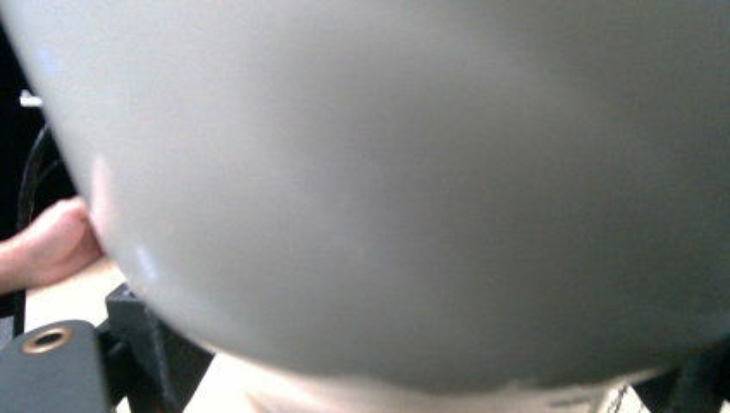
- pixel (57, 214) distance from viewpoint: 36.4 centimetres
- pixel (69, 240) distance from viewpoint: 37.2 centimetres
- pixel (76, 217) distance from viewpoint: 37.3 centimetres
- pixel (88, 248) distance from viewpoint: 39.8 centimetres
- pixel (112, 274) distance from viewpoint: 40.0 centimetres
